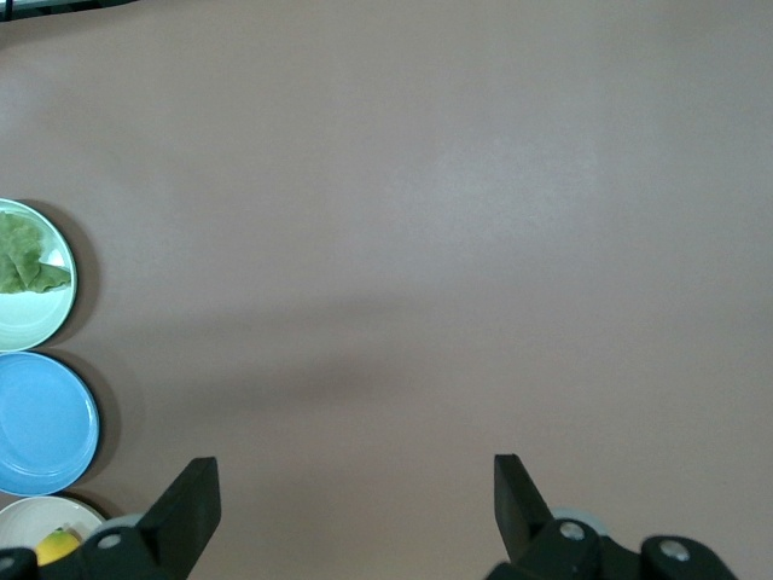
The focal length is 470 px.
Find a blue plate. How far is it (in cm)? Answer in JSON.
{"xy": [50, 417], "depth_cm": 62.5}
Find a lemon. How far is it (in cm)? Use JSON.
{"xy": [60, 543], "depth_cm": 61.0}
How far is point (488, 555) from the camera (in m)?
0.620
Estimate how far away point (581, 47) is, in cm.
55.5
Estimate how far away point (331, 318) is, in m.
0.601
